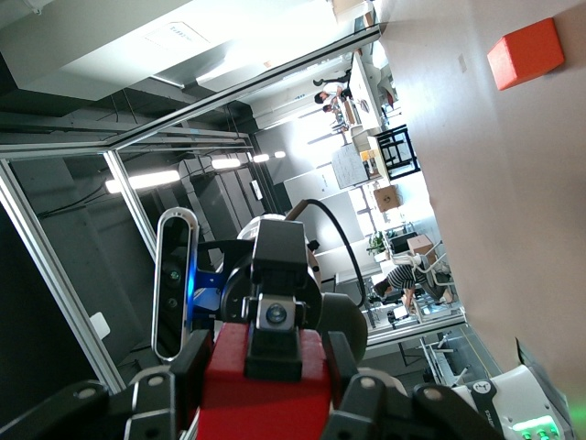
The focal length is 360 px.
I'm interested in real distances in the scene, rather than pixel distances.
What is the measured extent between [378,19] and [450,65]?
0.632 metres

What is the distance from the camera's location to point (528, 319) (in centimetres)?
69.7

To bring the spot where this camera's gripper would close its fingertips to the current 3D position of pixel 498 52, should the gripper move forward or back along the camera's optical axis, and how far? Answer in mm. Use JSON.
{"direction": "forward", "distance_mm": 227}

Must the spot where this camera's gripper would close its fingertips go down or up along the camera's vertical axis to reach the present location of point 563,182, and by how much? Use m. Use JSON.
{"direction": "up", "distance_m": 0.108}

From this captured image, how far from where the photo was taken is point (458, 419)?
0.316 ft

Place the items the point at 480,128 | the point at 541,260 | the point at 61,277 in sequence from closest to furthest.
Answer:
the point at 541,260 < the point at 480,128 < the point at 61,277

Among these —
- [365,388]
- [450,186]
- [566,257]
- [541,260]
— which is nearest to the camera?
[365,388]

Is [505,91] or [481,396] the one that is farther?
[481,396]

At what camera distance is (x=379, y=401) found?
0.348 ft

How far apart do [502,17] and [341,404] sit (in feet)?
1.755

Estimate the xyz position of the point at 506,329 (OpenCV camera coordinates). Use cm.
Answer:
(52.2, 26.7, 86.7)

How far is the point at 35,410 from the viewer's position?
9.9 cm

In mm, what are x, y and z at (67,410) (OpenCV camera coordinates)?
(-64, 53, 99)

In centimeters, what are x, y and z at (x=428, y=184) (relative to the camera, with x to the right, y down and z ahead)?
(47.1, -13.0, 124.7)

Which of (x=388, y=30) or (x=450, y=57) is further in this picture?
(x=388, y=30)

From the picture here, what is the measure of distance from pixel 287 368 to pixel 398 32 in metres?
1.076

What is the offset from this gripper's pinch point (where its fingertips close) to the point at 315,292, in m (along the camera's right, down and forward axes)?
(0.024, -0.014, 0.066)

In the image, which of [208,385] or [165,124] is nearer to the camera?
[208,385]

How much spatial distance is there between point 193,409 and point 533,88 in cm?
50.6

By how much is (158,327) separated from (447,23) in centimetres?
68.1

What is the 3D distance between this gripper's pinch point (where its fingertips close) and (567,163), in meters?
0.434

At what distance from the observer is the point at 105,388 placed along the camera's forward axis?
112 mm

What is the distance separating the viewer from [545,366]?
0.689 meters

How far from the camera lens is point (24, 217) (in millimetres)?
1026

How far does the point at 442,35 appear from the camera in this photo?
2.206 ft

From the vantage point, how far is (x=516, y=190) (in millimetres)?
570

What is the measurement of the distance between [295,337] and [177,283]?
0.149 metres
